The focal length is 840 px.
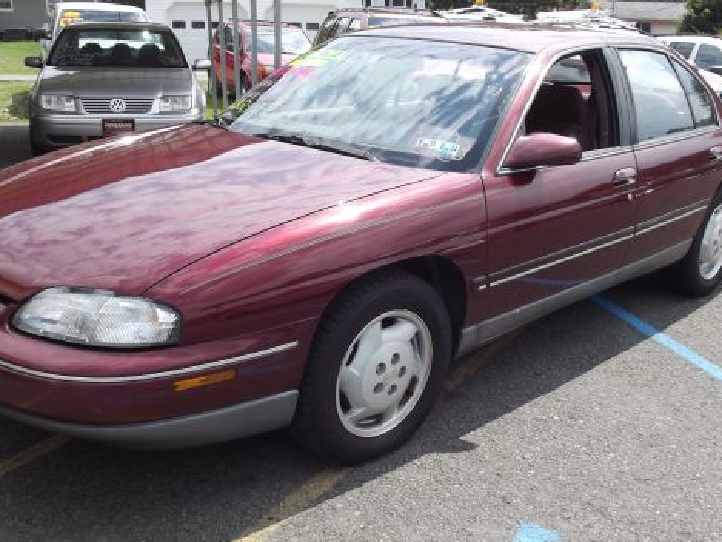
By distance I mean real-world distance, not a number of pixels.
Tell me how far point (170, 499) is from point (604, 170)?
2527 millimetres

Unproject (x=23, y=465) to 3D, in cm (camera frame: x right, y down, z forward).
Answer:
(-127, 73, 317)

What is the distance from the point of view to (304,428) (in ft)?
9.99

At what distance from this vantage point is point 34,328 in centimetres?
262

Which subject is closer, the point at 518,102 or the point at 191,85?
the point at 518,102

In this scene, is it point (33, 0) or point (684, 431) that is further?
point (33, 0)

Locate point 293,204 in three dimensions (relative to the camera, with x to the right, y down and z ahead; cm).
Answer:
(-24, -24, 303)

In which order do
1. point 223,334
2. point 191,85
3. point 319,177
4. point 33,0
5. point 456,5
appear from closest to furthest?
point 223,334
point 319,177
point 191,85
point 33,0
point 456,5

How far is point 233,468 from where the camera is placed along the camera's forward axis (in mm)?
3231

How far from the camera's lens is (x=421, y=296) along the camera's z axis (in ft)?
10.6

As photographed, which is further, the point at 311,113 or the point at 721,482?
the point at 311,113

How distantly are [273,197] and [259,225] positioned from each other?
24 cm

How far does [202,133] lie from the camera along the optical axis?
409cm

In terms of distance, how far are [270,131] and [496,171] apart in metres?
1.09

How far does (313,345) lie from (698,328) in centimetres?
299

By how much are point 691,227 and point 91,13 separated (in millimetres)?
18457

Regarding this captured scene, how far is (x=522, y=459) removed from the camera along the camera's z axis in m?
3.39

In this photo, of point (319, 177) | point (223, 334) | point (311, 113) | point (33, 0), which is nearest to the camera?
point (223, 334)

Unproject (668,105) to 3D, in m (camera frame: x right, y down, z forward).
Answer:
(1.76, -0.95, 4.79)

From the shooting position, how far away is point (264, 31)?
59.3ft

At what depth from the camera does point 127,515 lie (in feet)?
9.53

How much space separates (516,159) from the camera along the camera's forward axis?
3.50 m

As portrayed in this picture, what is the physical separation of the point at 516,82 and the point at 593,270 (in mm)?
1064
